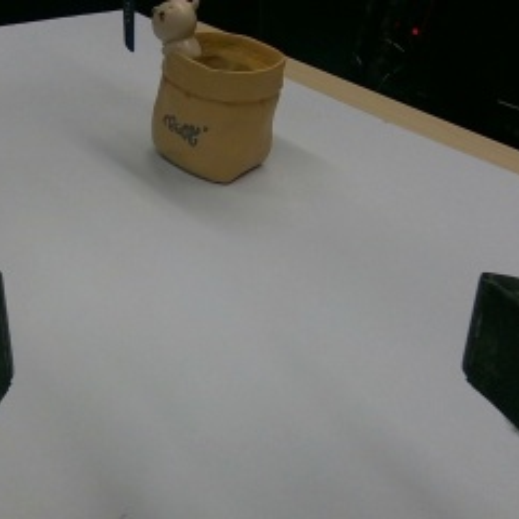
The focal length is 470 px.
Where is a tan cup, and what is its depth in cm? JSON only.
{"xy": [217, 98], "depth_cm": 27.9}
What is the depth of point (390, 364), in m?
0.213
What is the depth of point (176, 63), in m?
0.287
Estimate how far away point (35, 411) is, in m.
0.187
